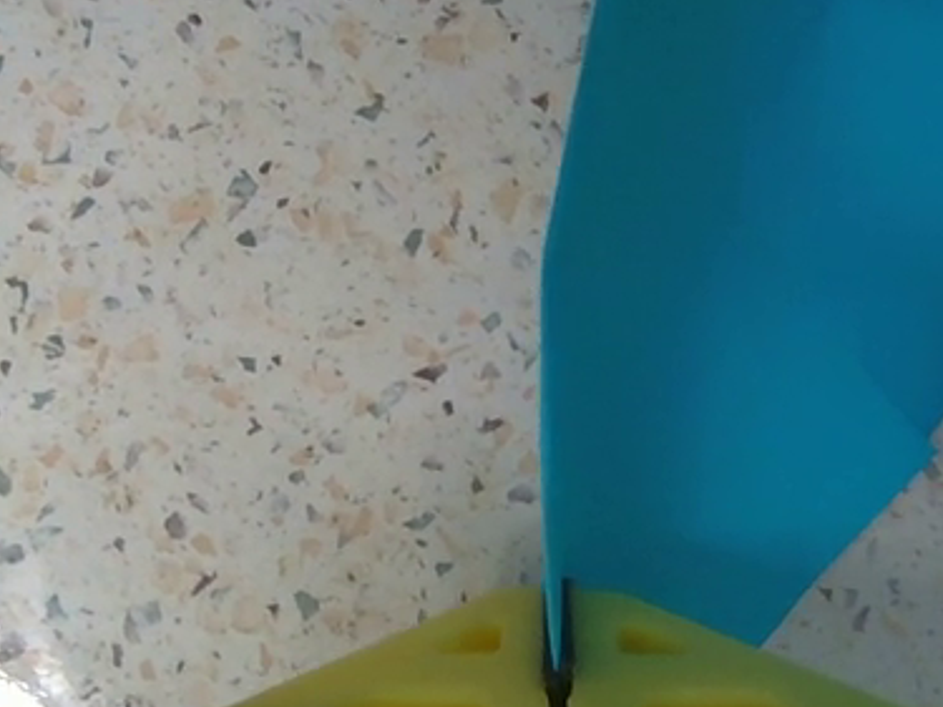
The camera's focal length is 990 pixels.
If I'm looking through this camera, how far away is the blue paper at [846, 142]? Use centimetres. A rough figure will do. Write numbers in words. eleven centimetres
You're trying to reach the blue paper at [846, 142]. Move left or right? right
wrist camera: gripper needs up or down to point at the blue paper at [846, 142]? up
